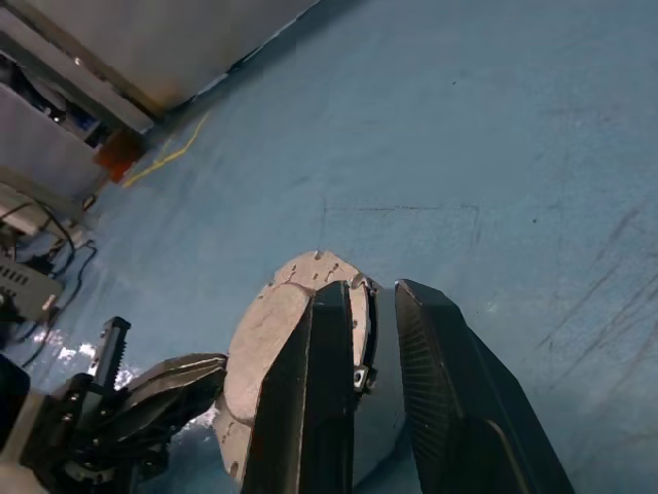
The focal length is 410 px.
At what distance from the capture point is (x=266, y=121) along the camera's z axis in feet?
1.52

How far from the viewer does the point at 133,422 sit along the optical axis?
19.4 centimetres

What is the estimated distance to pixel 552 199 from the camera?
167 millimetres

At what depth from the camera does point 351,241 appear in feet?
0.80

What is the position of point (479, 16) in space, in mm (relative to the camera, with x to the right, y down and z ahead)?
(107, -161, 278)

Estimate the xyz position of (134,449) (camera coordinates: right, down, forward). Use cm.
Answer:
(-9.6, 10.1, 20.1)

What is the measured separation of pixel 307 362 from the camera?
0.226ft

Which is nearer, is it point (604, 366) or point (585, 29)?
point (604, 366)

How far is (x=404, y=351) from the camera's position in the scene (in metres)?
0.09

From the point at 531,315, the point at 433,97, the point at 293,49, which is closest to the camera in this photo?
the point at 531,315

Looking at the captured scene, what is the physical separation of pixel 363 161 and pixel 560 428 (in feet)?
0.66

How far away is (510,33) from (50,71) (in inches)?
40.82

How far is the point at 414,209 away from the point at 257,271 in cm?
13.3

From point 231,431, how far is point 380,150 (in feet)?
0.63

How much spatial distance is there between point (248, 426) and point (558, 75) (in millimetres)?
220

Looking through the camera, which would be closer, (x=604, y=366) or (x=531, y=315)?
(x=604, y=366)

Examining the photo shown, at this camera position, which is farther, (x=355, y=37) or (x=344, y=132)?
(x=355, y=37)

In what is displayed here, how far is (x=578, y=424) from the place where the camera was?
121 mm

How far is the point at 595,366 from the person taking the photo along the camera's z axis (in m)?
0.13

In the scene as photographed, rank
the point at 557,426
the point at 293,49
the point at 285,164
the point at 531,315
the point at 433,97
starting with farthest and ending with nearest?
the point at 293,49
the point at 285,164
the point at 433,97
the point at 531,315
the point at 557,426

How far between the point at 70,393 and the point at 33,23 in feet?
3.09

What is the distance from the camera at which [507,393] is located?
2.51 inches

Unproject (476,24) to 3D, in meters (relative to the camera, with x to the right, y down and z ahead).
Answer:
(0.104, -0.154, 0.275)
